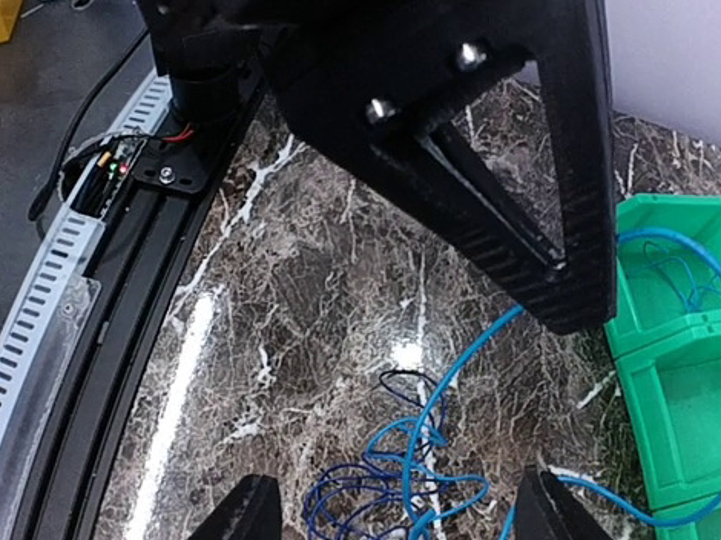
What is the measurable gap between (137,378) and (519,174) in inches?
14.90

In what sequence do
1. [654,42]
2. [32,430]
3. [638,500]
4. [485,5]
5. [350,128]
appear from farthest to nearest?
[654,42] > [638,500] > [32,430] > [350,128] > [485,5]

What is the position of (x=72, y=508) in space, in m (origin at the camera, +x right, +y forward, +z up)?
(-0.196, 0.297, -0.163)

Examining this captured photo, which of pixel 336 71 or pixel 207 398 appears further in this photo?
pixel 207 398

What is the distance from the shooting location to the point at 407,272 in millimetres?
417

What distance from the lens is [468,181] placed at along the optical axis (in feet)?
0.362

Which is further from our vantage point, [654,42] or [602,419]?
[654,42]

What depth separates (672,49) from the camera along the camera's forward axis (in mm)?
513

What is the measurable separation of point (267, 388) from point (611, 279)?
0.295 metres

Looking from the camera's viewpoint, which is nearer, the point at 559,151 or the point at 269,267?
the point at 559,151

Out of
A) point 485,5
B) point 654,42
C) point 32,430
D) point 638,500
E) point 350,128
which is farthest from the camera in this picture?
point 654,42

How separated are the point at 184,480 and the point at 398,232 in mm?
255

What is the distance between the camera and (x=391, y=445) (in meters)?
0.348

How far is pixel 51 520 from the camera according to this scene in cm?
28.9

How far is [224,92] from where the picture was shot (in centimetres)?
42.8

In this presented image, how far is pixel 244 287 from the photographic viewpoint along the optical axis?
0.394m

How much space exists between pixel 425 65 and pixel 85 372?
13.99 inches

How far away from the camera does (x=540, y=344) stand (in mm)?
398

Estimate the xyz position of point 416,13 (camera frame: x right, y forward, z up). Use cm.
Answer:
(0.9, 8.1, 4.3)

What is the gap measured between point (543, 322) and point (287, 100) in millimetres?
72

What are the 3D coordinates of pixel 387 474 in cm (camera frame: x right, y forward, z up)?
(1.7, 33.8, -13.8)

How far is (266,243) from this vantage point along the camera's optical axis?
41.5 centimetres

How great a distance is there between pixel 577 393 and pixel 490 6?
36.5 centimetres
